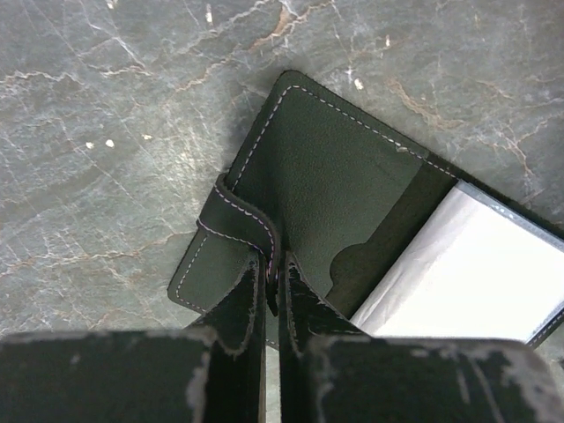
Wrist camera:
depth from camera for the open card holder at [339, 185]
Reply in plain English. The depth is 14.2 cm.
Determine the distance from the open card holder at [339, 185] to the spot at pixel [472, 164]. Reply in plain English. Estimated: 5.1 cm.
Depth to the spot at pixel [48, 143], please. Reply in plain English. I'd estimate 13.4 cm.
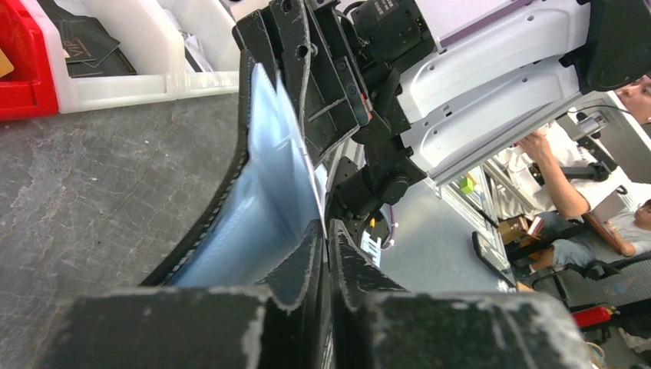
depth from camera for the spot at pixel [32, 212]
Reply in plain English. The depth is 25.9 cm.
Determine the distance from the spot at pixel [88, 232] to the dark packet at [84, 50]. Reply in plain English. Estimated: 19.7 cm.
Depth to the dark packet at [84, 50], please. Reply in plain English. I'd estimate 34.0 cm.
